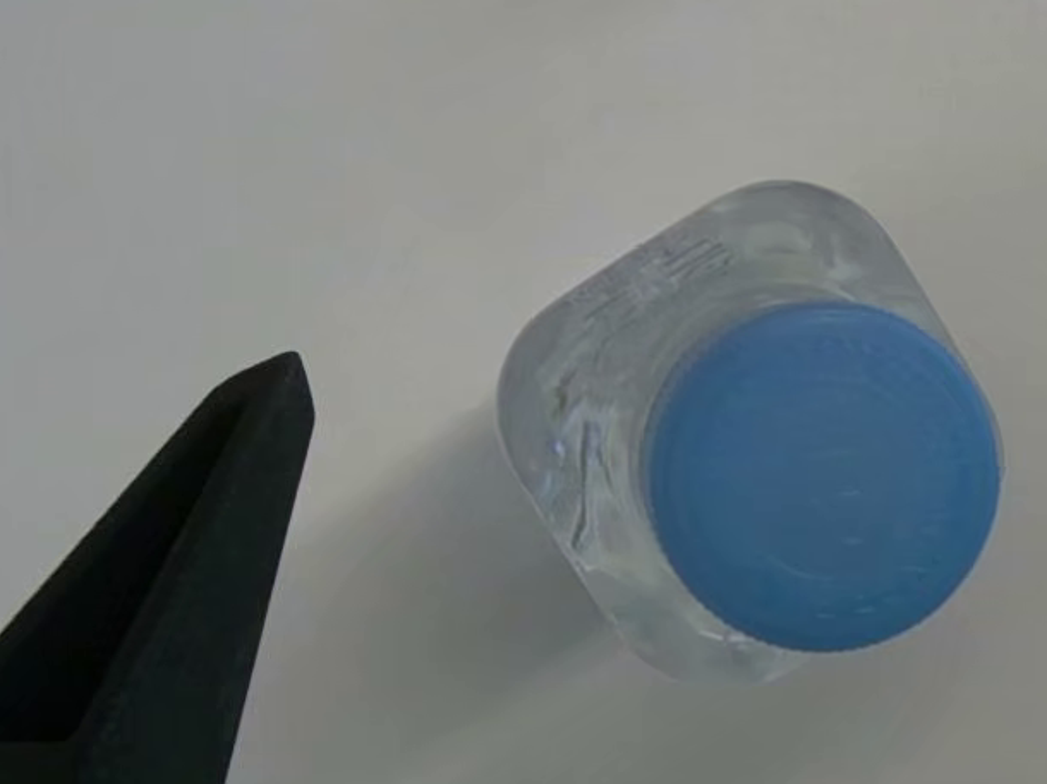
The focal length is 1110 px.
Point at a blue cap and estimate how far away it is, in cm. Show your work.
Position in the image: (821, 453)
Edge pixels: (650, 511), (995, 442)
Apparent size = √((995 − 650)² + (511 − 442)²) = 352 px
Physical size ≈ 3.1 cm
Depth = focal length × physical size ÷ apparent size = 1110 × 3.1 ÷ 352 = 9.8 cm
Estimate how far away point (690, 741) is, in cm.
27.6
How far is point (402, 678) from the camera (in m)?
0.272
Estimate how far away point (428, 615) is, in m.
0.271
